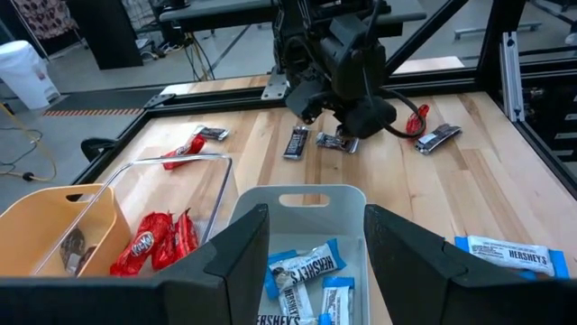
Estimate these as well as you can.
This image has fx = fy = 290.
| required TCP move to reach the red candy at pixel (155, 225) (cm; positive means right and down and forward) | [-18.2, 14.1, 22.2] |
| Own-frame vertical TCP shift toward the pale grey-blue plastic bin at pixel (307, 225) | down |
